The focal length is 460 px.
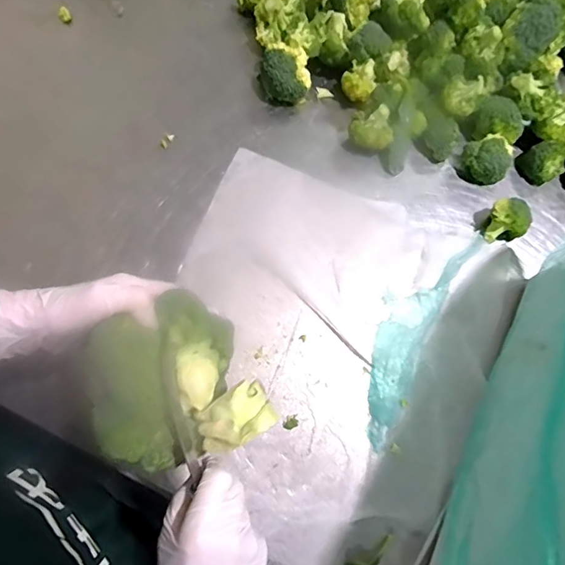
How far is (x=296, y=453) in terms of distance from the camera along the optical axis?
496 mm

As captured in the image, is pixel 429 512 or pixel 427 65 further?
pixel 427 65

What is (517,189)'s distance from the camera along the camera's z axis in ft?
1.997

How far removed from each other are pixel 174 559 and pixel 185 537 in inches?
0.70

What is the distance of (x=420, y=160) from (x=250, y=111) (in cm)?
23.2

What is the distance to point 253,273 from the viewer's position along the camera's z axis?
1.794 ft

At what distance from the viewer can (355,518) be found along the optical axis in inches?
19.10

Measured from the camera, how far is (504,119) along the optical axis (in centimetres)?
58.0

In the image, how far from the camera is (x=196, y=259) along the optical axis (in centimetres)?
55.0

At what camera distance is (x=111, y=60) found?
2.010 ft

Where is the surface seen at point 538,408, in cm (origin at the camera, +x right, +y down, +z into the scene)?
(21.3, 10.5, 39.1)

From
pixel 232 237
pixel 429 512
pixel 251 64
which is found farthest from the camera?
pixel 251 64

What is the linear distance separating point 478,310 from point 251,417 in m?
0.333

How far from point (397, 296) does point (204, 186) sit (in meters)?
0.275

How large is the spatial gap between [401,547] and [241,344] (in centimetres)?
26.8

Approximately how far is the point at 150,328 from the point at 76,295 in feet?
0.195

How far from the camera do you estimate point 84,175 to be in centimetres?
58.0

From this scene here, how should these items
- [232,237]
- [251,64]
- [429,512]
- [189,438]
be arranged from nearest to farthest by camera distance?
[189,438] < [429,512] < [232,237] < [251,64]

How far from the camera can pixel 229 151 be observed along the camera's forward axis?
23.25 inches

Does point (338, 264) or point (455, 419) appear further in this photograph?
point (338, 264)

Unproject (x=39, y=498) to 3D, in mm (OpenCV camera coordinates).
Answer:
(-155, 138, 285)

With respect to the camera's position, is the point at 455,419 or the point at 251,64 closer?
the point at 455,419

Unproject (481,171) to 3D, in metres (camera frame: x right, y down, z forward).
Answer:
(0.247, -0.138, 0.583)
